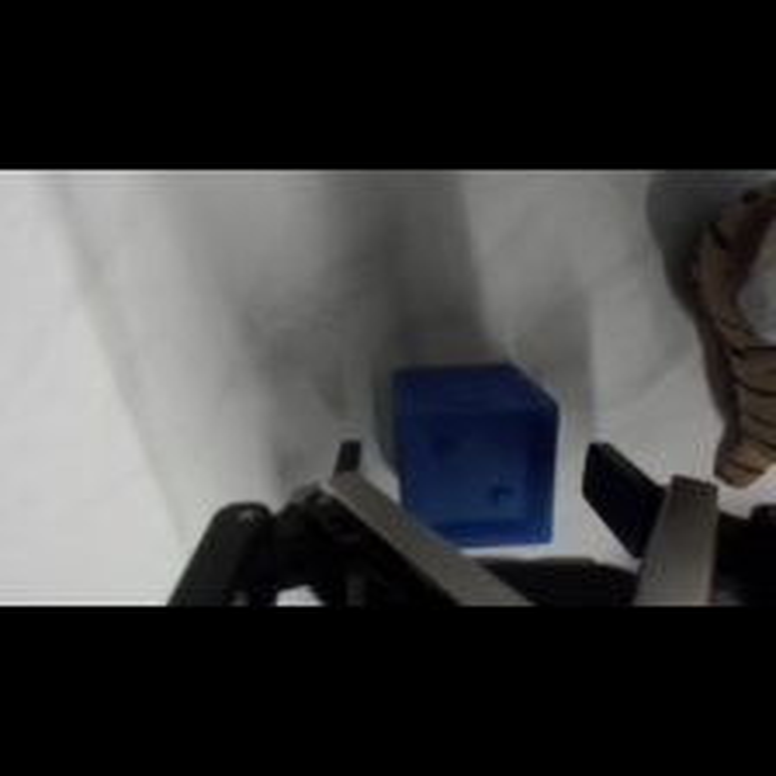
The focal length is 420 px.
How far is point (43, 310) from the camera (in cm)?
17.7
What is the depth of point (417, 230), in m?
0.17
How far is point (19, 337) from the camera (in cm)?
18.0
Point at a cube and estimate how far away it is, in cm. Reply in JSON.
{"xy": [472, 448], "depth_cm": 14.7}
